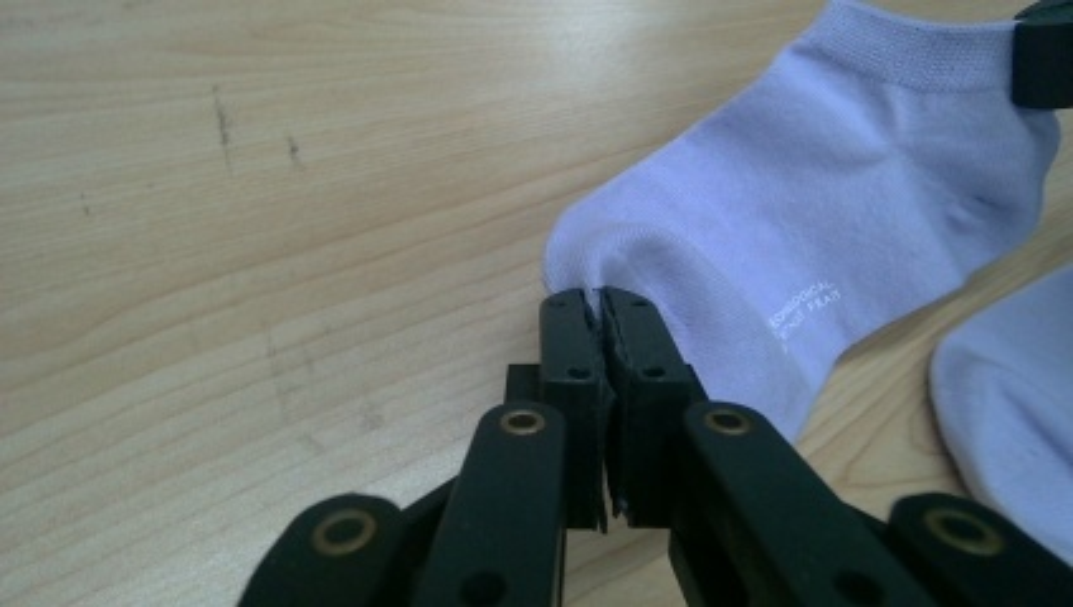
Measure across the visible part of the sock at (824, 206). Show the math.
True span ~ 8.3 cm
Edges: (731, 98), (912, 307)
Apparent span = sqrt((912 - 731)**2 + (307 - 98)**2) = 276 px
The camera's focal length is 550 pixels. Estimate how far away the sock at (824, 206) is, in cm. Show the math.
Distance from the camera = focal length * true span / apparent span = 550 * 8.3 / 276 = 16.5 cm
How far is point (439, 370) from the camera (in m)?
0.158
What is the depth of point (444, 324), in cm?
16.5
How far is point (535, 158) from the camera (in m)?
0.200
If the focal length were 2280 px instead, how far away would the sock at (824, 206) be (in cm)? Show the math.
Distance from the camera = focal length * true span / apparent span = 2280 * 8.3 / 276 = 68.6 cm
